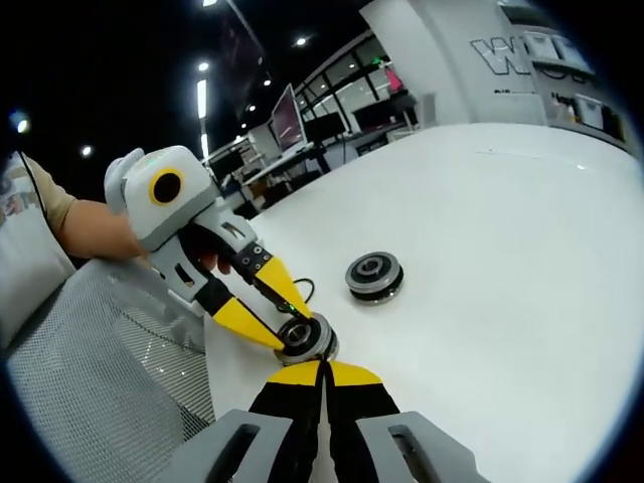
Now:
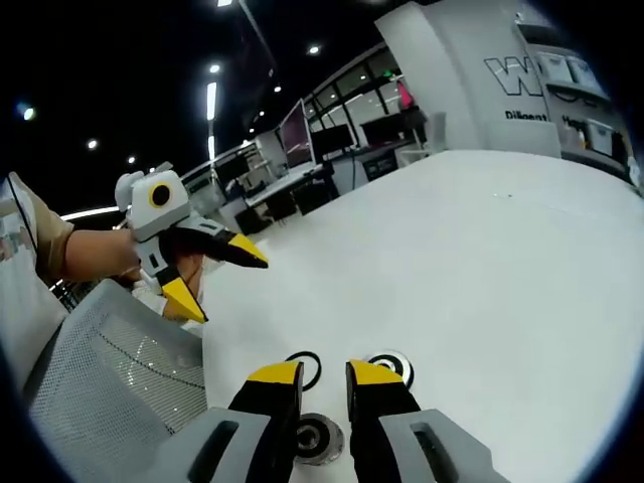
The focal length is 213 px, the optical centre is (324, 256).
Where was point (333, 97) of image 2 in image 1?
[323, 87]
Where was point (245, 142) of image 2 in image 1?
[237, 138]
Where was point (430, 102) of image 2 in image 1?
[419, 85]
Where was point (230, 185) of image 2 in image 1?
[226, 181]
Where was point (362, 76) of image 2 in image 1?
[351, 65]
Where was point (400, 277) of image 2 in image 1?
[387, 216]
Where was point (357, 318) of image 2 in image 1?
[348, 250]
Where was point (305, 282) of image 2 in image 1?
[299, 234]
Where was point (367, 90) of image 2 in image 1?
[357, 77]
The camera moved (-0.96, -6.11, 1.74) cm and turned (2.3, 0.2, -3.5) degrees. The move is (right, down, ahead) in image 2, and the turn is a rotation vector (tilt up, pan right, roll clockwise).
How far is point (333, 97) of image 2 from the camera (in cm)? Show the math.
In image 1: (323, 87)
Lens distortion: too large to triangulate
Estimated depth ≈ 314.6 cm
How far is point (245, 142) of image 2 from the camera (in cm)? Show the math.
In image 1: (237, 138)
Lens distortion: too large to triangulate
Estimated depth ≈ 397.8 cm
